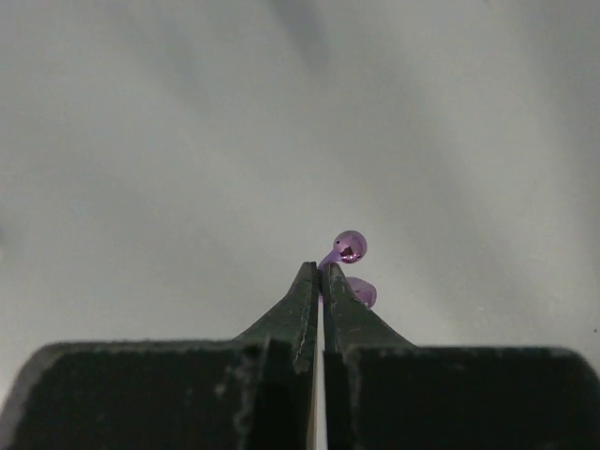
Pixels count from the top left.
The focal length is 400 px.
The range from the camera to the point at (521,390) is 3.1 cm.
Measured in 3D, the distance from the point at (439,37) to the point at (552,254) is 13.5 cm.
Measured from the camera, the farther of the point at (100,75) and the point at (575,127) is the point at (100,75).
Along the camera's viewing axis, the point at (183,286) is 29.1 cm out.
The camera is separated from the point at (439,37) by 19.5 cm.
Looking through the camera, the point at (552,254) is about 22.0 cm away.
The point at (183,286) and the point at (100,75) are 14.5 cm apart.
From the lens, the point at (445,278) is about 24.1 cm away.
